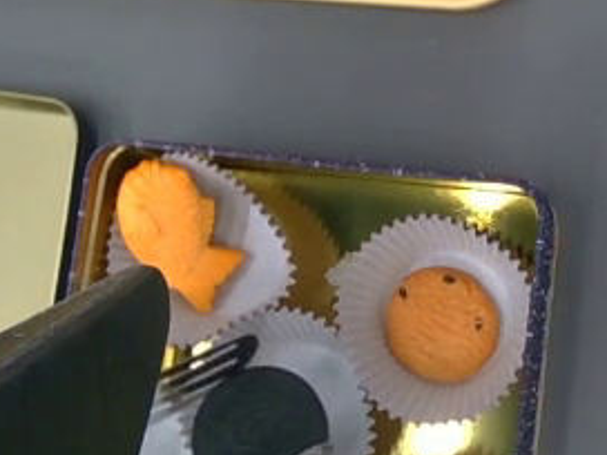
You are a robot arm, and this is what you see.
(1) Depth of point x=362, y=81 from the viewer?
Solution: Point x=362, y=81 has a depth from the camera of 35.5 cm.
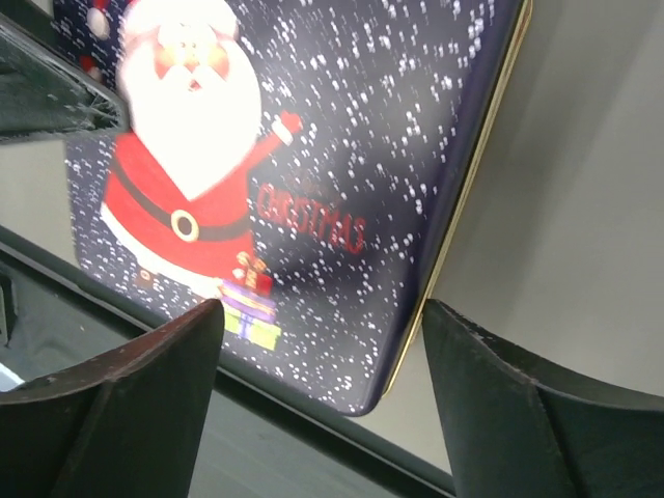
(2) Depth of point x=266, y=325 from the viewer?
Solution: Point x=266, y=325 has a depth from the camera of 15.8 cm.
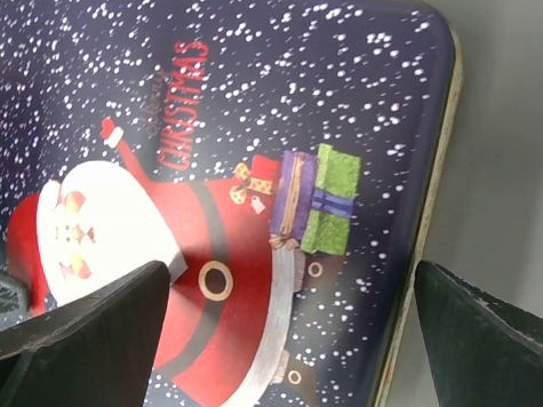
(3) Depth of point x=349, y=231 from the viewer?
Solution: Point x=349, y=231 has a depth from the camera of 13.4 cm.
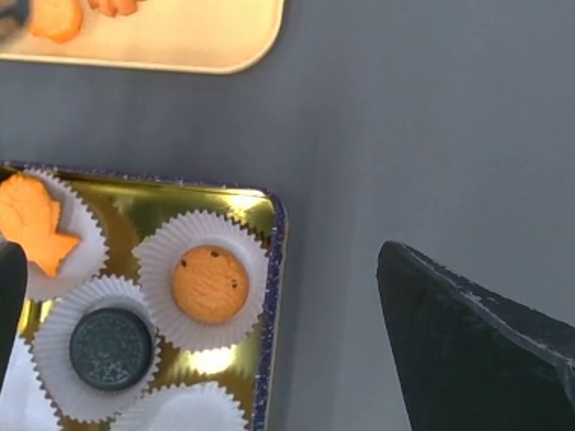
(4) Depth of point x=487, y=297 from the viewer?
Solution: Point x=487, y=297 has a depth from the camera of 11.3 cm.
